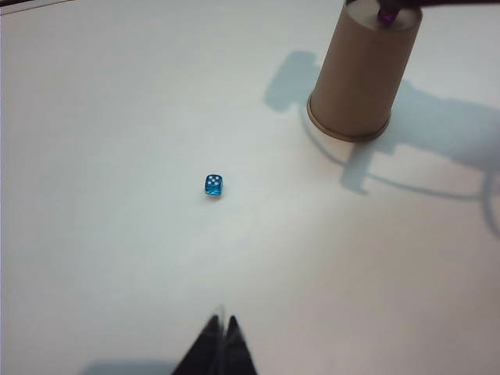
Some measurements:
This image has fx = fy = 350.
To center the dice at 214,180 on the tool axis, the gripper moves 23 millimeters to the left and 41 millimeters down.
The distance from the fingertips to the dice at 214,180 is 171 millimeters.
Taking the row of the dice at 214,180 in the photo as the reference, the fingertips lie below it.
